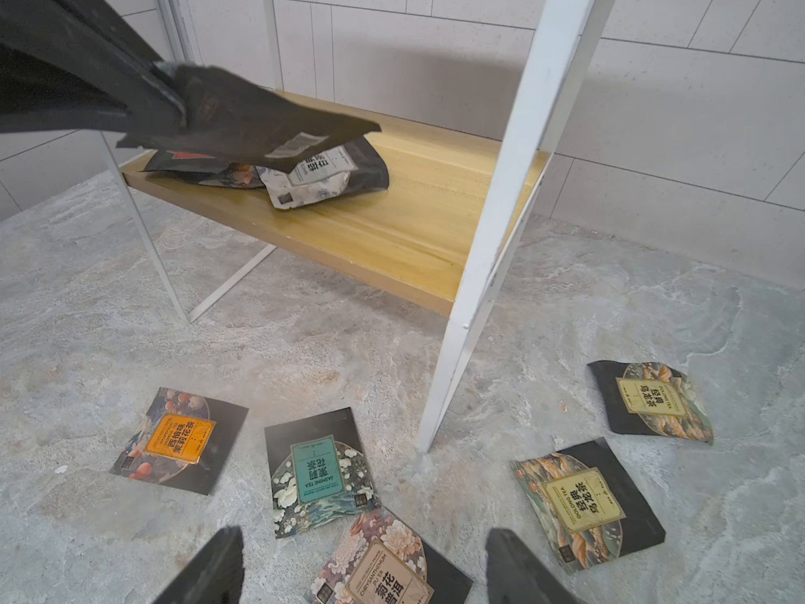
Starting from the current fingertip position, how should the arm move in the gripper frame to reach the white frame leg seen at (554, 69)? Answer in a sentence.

From the current fingertip position, the white frame leg seen at (554, 69) is reached by moving 58 mm to the right, 106 mm up and 73 mm forward.

